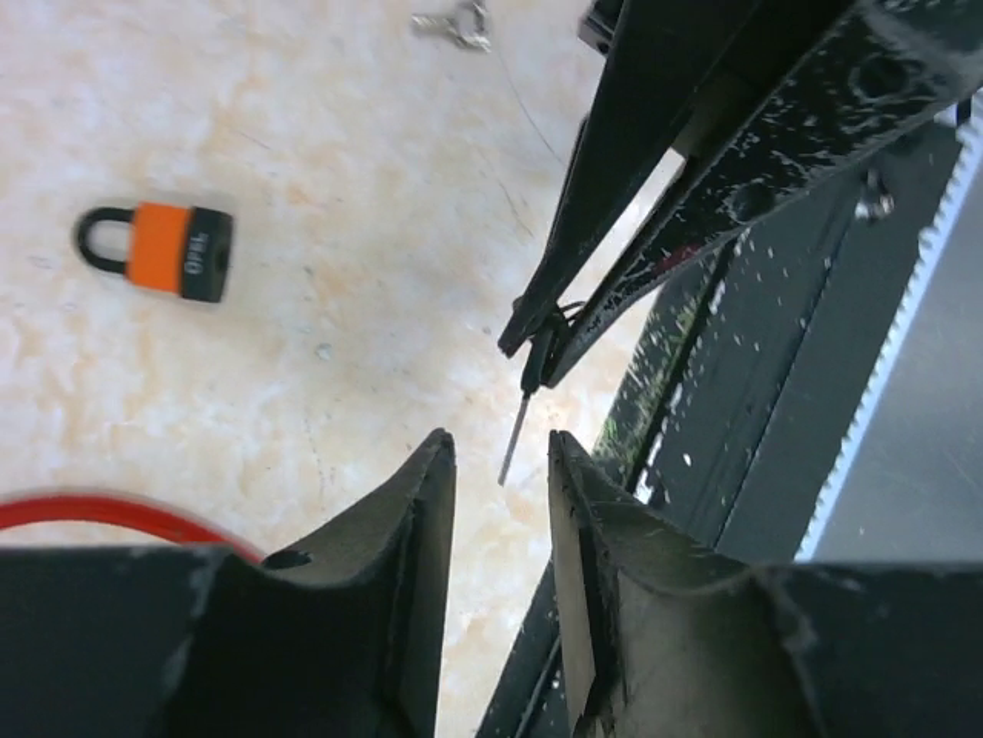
If a zoomed-in crop is centered on the key at (x=472, y=37) and I want it on the orange padlock instead, which way do I slide the crop, right or left? Return JSON. -> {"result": "left"}
Nudging the orange padlock sideways with fingers on its left side in the camera's view: toward the gripper or away from the gripper? Return JSON. -> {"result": "toward the gripper"}
Looking from the bottom of the picture upward, is the orange padlock seen later than the key at (x=472, y=37)? Return JSON. -> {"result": "no"}
Sliding a ruler held flat across the picture from its bottom edge upward, which of the key at (x=472, y=37) or the orange padlock does the ruler reach first? Return JSON. -> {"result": "the orange padlock"}
